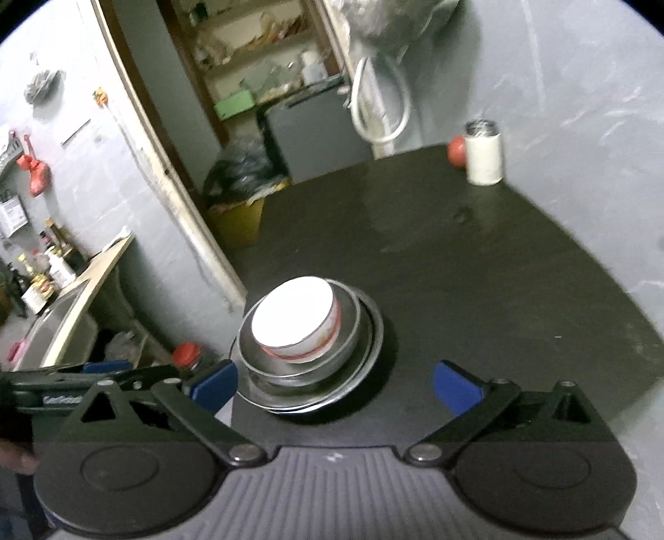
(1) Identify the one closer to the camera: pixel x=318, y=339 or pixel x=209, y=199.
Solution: Pixel x=318, y=339.
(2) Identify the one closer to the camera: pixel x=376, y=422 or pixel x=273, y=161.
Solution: Pixel x=376, y=422.
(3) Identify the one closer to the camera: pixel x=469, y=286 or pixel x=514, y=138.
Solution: Pixel x=469, y=286.
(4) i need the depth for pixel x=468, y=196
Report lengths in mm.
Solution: 487 mm.
